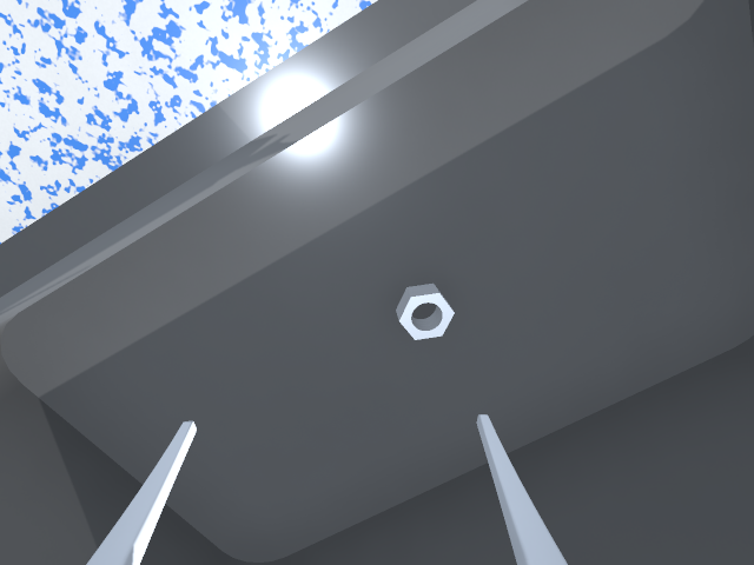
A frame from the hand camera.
(1) Teleop here — fingers closer to point <521, 61> or the nut?
a: the nut
b: point <521, 61>
Solution: a
(2) Which way should the end effector shift to line up with the bin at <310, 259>, left or right?
a: left
b: right
Solution: a
(3) how much further does the gripper need to advance to be level with the bin
a: 5 centimetres
b: 3 centimetres
Solution: a
(4) How far forward along the approach axis does point <653, 35> sit relative to the gripper's fingertips?
a: 15 centimetres
b: 11 centimetres
c: 22 centimetres
d: 7 centimetres
Solution: d
(5) Distance from the jaw tips to point <133, 451> along the approach axis?
a: 19 centimetres
b: 6 centimetres
c: 3 centimetres
d: 10 centimetres
Solution: c
(6) How far must the arm move sideways so the gripper is aligned with point <653, 35>?
a: right: 11 centimetres
b: left: 11 centimetres
Solution: a
(7) Give the horizontal offset in the image from the fingertips to point <133, 451>.
a: left: 10 centimetres
b: right: 10 centimetres
Solution: a
